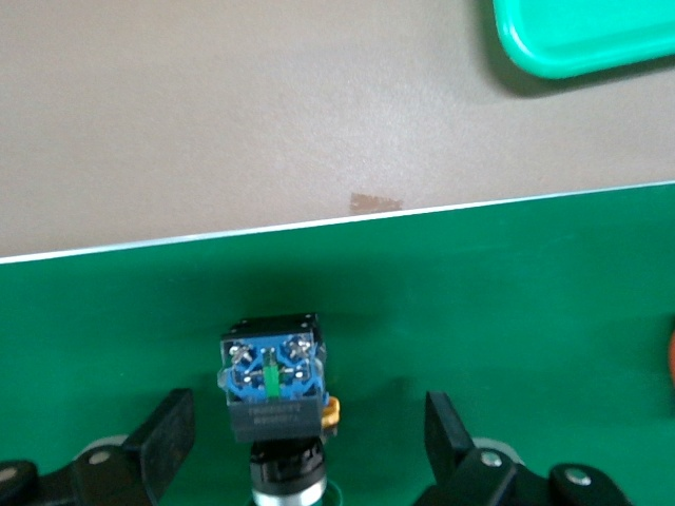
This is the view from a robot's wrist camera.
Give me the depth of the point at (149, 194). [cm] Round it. 23
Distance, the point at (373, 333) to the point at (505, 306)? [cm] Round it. 6
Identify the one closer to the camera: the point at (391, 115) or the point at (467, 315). point at (467, 315)
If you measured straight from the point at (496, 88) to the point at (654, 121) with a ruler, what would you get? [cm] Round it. 9
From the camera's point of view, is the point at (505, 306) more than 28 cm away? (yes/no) No.
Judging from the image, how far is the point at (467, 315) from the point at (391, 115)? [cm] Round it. 12
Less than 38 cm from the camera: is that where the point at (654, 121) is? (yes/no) Yes.
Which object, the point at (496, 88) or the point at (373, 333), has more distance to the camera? point at (496, 88)
